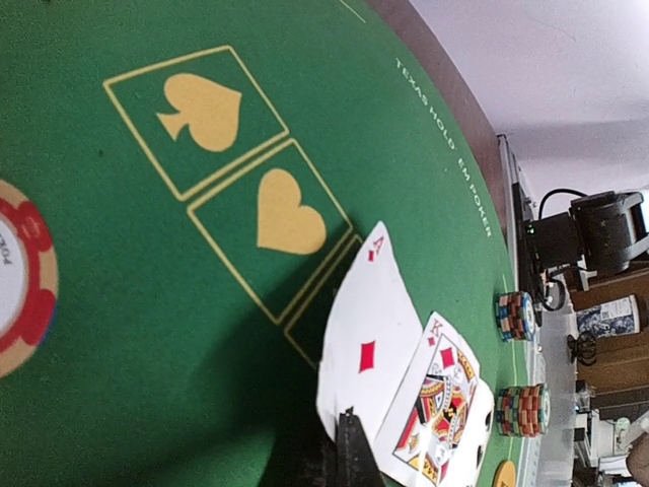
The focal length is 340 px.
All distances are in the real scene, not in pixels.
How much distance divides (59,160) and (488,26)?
0.51m

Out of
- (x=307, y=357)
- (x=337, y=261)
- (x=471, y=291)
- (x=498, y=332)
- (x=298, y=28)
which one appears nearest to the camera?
(x=307, y=357)

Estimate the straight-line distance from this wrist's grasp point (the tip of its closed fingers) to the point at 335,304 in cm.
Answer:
3.9

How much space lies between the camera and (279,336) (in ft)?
0.32

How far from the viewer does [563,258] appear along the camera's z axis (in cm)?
33.9

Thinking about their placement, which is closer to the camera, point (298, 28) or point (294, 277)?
point (294, 277)

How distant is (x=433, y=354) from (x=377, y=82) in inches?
6.18

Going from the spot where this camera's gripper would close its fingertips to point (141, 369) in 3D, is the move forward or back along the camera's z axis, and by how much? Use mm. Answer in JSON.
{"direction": "back", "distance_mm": 26}

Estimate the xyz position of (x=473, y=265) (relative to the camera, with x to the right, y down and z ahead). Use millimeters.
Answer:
(97, 8, 226)

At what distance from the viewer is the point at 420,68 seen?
0.854ft

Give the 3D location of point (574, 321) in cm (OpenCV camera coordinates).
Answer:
(52.7, 14.7, 61.3)

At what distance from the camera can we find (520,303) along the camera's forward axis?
0.757 ft

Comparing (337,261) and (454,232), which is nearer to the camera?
(337,261)

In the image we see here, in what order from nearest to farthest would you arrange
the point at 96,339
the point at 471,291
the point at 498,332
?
the point at 96,339
the point at 471,291
the point at 498,332

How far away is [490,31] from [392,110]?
1.116 ft

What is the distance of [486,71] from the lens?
0.42m

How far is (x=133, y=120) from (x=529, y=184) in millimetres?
630

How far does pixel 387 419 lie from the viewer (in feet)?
0.39

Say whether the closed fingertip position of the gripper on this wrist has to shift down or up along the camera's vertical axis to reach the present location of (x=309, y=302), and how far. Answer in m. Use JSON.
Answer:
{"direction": "up", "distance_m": 0.036}

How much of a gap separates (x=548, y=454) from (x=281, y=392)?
0.43m

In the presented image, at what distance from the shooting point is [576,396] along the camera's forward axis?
577 mm

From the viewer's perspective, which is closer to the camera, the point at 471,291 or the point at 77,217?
the point at 77,217

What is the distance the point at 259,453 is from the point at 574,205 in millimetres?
395

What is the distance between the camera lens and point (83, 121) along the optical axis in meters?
0.07

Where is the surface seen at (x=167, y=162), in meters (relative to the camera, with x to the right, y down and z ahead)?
(-0.046, -0.025, 0.084)

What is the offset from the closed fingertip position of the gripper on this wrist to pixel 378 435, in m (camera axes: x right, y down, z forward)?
(0.016, 0.016, 0.021)

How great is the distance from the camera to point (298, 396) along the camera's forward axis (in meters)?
0.10
